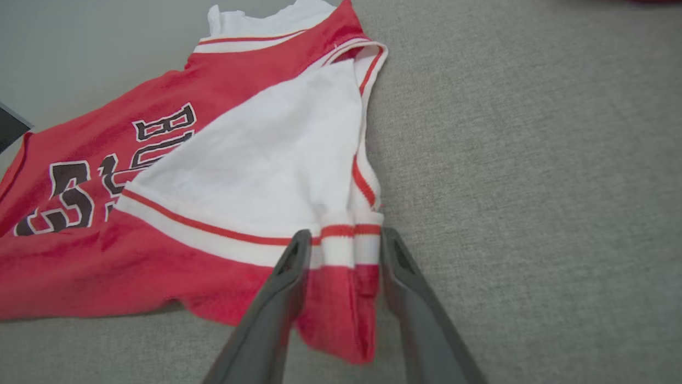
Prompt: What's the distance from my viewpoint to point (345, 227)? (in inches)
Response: 4.2 in

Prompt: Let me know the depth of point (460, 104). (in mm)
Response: 147 mm

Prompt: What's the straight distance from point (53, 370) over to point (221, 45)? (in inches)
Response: 10.6 in

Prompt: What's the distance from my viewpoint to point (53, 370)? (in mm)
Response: 139 mm

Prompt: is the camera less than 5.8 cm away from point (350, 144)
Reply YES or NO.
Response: NO

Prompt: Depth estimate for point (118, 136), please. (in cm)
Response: 23.2 cm

